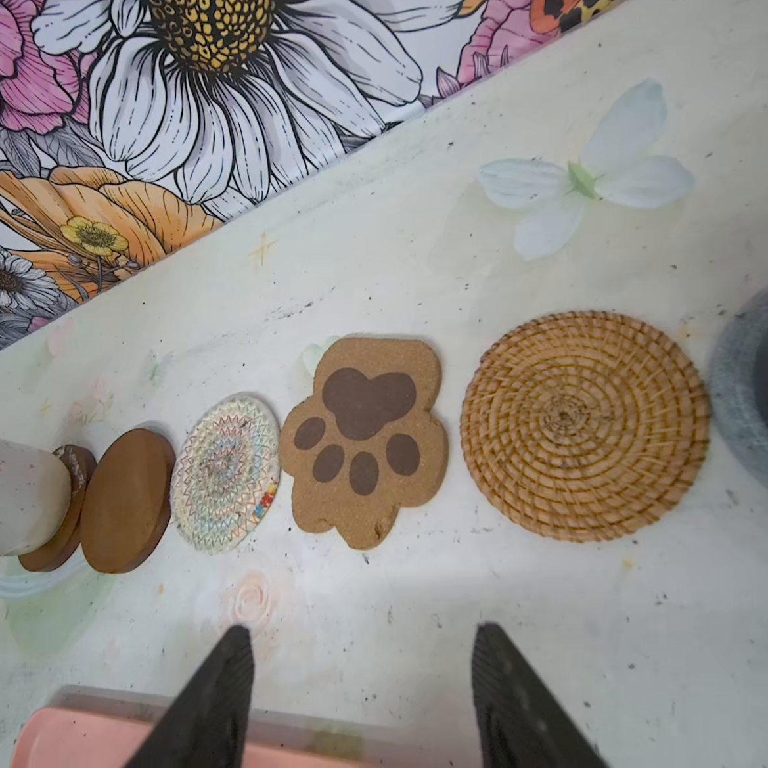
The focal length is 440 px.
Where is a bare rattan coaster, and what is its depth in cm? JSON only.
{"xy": [586, 410], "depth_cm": 20.9}
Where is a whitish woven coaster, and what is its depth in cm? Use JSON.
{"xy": [226, 470], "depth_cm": 31.6}
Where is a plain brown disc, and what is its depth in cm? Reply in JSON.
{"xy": [126, 514], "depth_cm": 35.2}
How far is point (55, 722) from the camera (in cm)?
32.9
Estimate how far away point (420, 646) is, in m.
0.218
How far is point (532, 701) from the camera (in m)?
0.070
